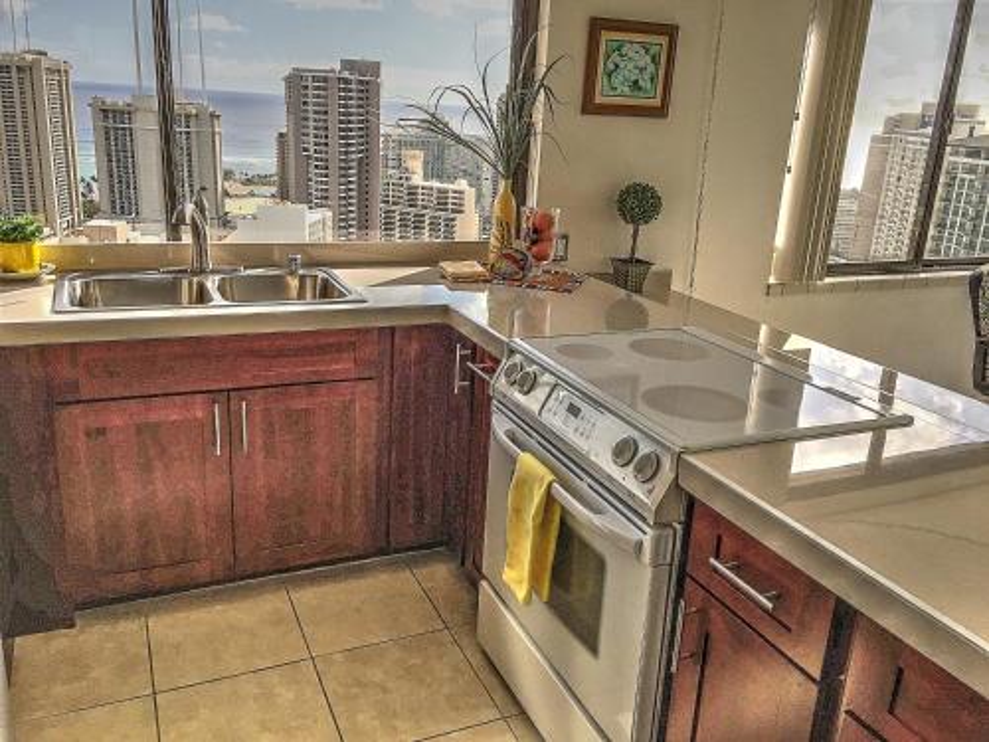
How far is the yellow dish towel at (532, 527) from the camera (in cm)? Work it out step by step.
Edge pixels: (534, 455), (526, 603)
Physical size ≈ 33.0 cm
Size in the image = √((534 - 526)² + (603 - 455)²) = 148 px
Focal length ≈ 850 px
Depth = focal length × physical size / size in the image = 850 × 33.0 / 148 = 189.5 cm
